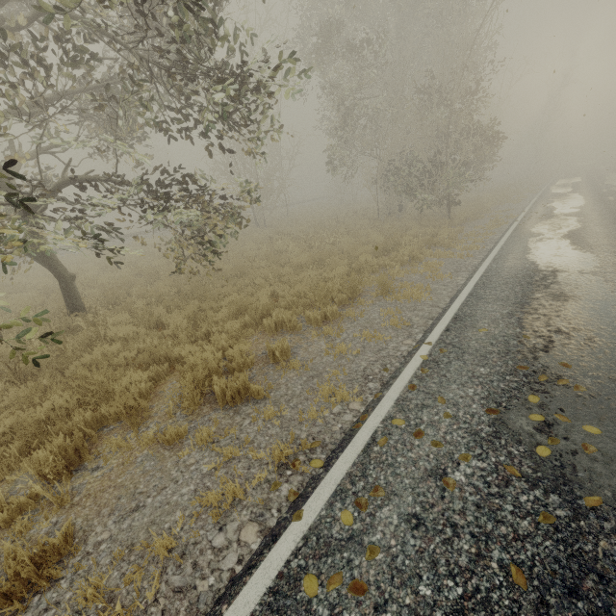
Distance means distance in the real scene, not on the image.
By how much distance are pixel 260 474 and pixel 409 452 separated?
161cm

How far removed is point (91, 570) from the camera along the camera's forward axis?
2.73 m

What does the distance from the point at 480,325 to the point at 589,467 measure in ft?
10.1

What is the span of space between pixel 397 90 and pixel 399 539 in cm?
2310

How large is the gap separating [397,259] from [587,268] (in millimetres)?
4901

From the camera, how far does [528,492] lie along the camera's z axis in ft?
8.77

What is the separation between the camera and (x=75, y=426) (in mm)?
4266

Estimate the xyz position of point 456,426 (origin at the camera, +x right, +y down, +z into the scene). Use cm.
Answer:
(168, 134, 348)

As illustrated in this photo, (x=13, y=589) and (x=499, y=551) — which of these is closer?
(x=499, y=551)

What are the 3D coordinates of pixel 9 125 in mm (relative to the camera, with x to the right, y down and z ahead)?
(-4855, -2963, 5004)

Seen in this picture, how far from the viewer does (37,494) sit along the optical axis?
11.3ft

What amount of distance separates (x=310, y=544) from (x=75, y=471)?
3.16m

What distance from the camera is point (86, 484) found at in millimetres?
3605

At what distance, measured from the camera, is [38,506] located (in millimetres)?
3404

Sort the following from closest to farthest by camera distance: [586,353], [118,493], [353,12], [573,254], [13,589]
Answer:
[13,589], [118,493], [586,353], [573,254], [353,12]

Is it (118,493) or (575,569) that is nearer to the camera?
(575,569)

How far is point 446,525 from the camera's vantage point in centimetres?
253

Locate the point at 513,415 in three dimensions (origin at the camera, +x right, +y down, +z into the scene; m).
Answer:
(2.34, 1.22, 3.51)

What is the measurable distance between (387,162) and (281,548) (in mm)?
19721

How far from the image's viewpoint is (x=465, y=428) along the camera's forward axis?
11.3ft

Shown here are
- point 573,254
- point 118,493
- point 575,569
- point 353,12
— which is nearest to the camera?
point 575,569

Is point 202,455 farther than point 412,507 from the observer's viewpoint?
Yes

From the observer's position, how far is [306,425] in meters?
3.98
